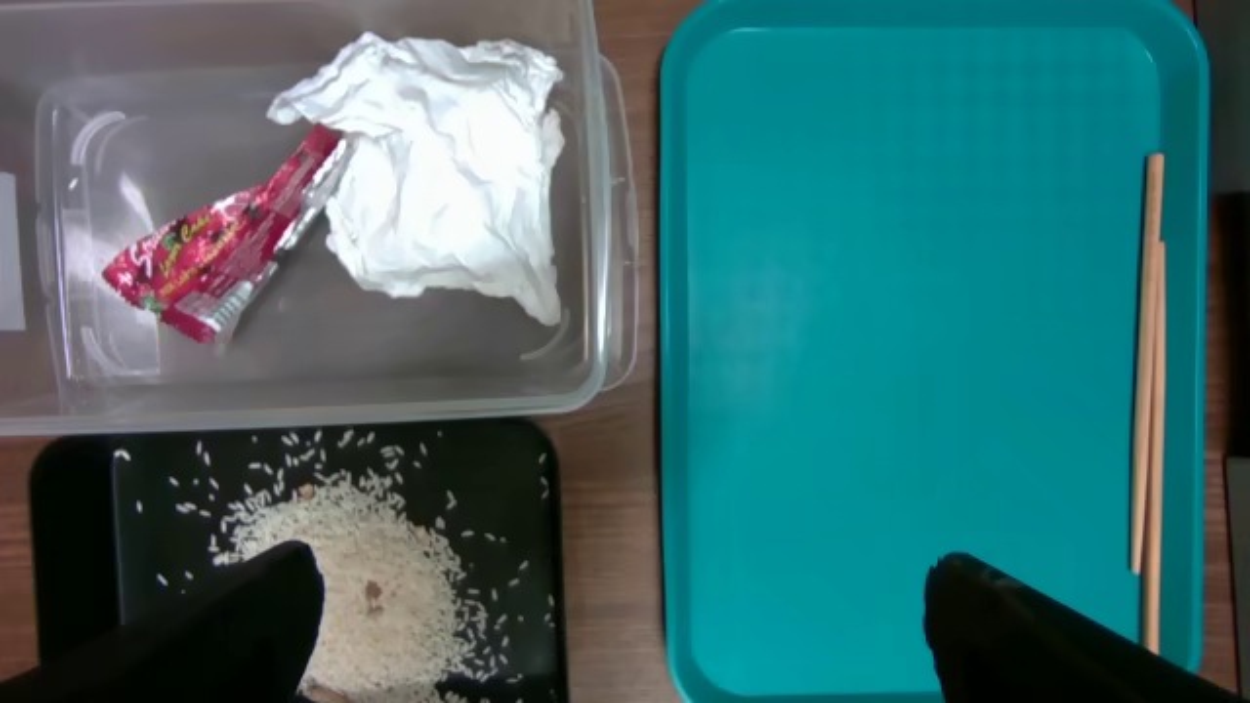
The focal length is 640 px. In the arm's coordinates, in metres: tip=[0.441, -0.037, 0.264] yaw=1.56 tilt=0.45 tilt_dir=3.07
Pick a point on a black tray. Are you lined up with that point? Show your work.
Black tray: at (81, 487)
Where the gripper would land: (611, 411)
Offset right in the image: about -0.295 m
Offset up in the image: about -0.044 m
Image right, in the arm's axes = (cos(yaw), sin(yaw)) = (cos(1.56), sin(1.56)) = (0.011, 1.000)
Image up, in the arm's axes = (-sin(yaw), cos(yaw)) = (-1.000, 0.011)
Move = offset right * image right + offset up * image up = -0.295 * (0.011, 1.000) + (-0.044) * (-1.000, 0.011) = (0.041, -0.295) m
New position = tip + move = (0.441, -0.037) + (0.041, -0.295) = (0.482, -0.332) m
Distance to move = sqrt(0.041^2 + (-0.295)^2) = 0.298 m
Lined up (within 0.02 m)? 0.298 >= 0.02, so no
